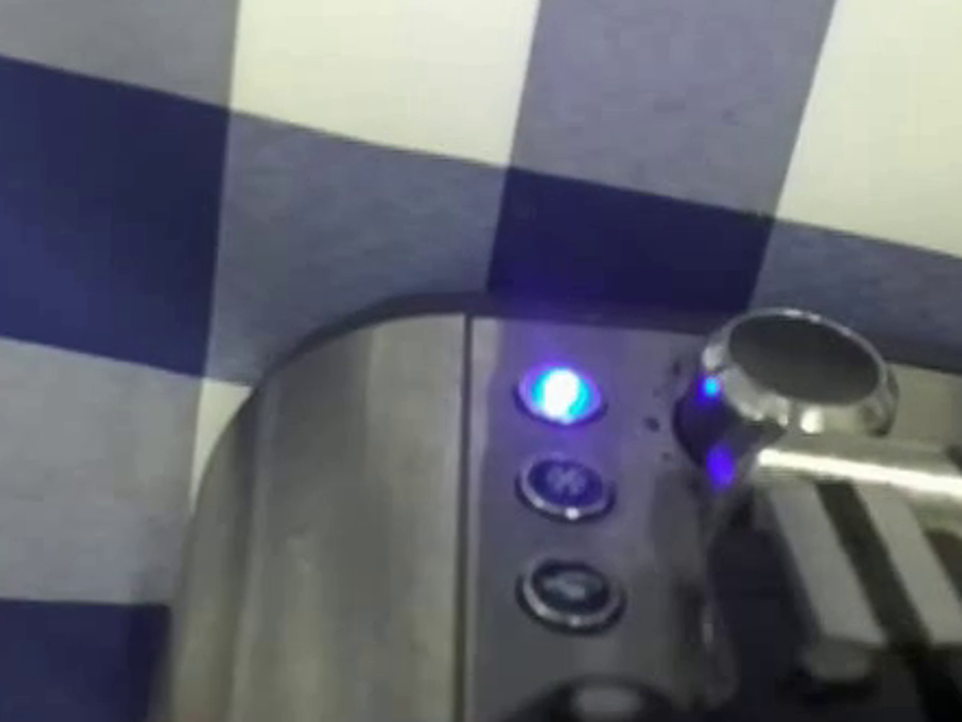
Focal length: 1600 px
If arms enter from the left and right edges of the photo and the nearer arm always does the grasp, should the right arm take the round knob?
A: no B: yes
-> B
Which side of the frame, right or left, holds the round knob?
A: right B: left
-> A
